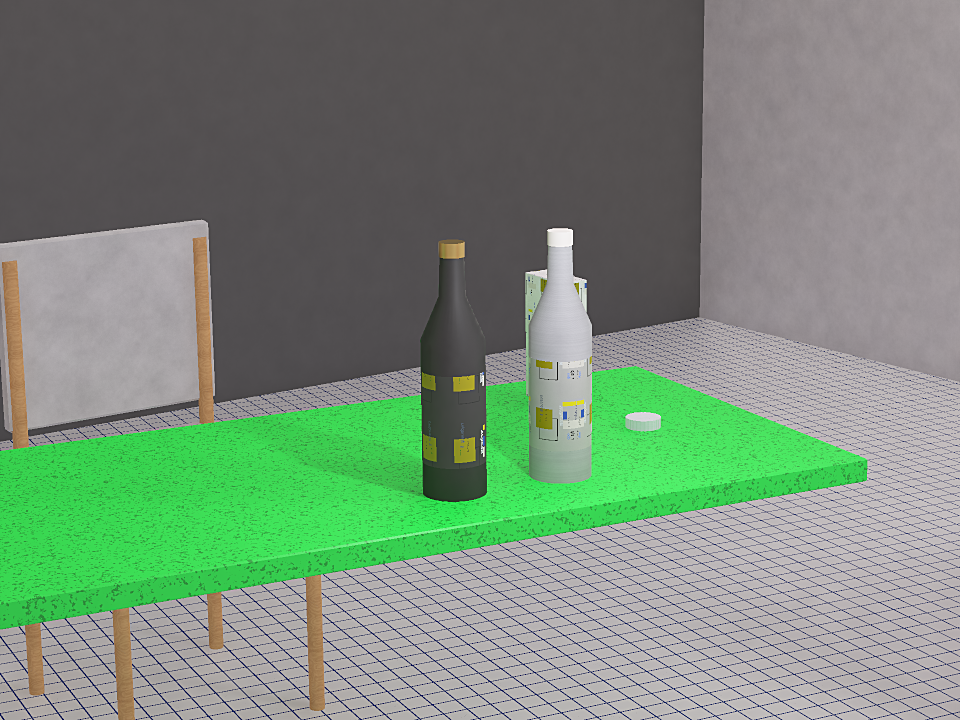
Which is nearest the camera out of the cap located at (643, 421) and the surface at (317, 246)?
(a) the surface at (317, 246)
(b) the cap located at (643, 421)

b

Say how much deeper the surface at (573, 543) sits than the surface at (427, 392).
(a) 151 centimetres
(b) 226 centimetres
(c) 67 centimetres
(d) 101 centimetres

b

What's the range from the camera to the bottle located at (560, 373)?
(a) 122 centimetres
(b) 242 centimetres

b

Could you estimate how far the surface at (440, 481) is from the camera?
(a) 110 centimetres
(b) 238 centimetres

b

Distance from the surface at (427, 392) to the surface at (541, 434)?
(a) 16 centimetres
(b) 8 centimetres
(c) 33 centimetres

a

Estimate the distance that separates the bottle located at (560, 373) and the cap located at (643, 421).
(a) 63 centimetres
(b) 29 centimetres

b

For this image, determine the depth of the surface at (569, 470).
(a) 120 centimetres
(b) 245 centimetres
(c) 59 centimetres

b

